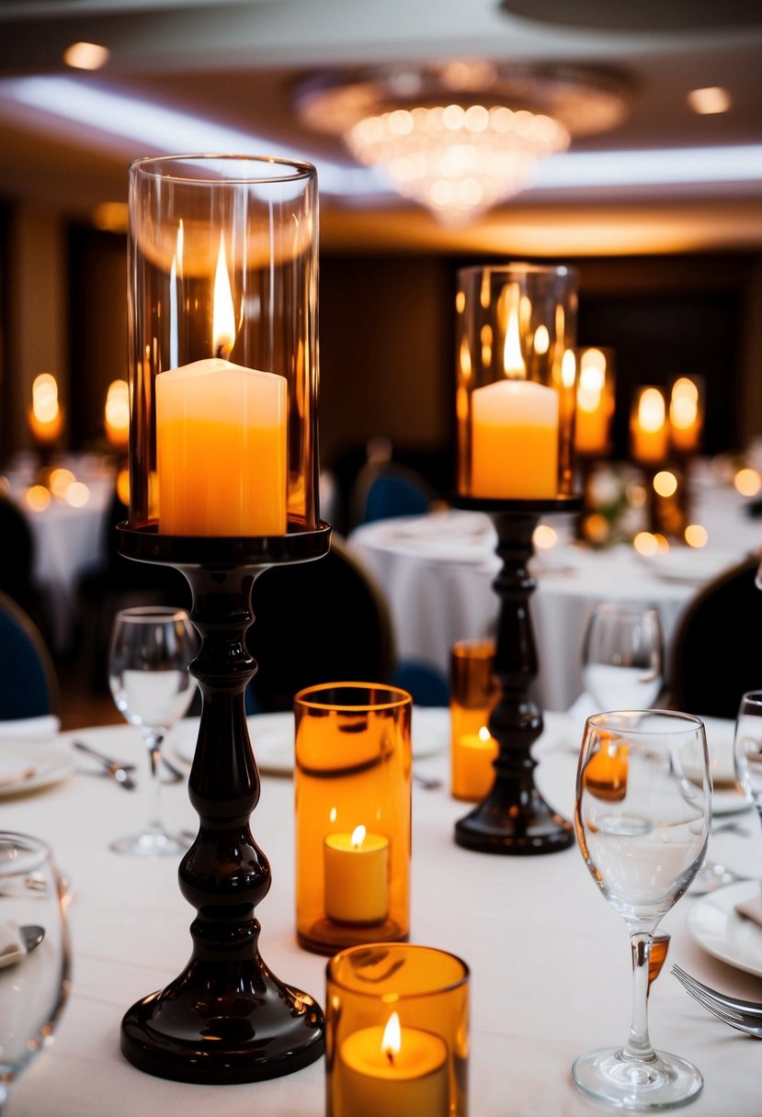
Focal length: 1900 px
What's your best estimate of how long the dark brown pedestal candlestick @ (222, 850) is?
29.1 cm
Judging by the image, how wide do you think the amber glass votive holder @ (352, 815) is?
6.8 cm
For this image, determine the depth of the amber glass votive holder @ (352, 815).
116.6 cm
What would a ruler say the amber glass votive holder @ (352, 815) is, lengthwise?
15.9 cm
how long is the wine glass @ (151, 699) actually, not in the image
18.3 cm
